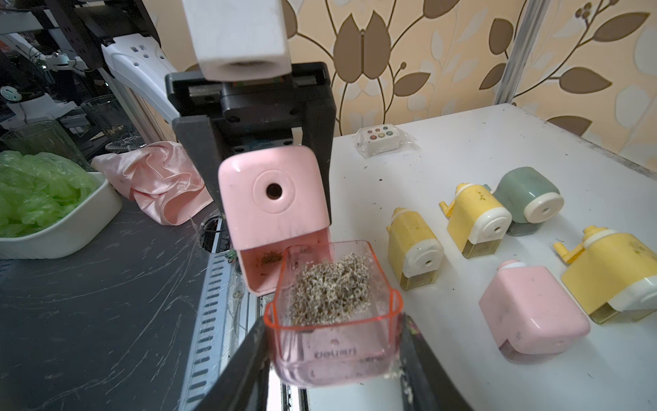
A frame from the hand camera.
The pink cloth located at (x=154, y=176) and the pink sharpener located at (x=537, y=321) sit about 64cm from each other.
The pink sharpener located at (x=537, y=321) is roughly 9cm across.
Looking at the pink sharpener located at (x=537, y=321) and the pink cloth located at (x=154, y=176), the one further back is the pink cloth.
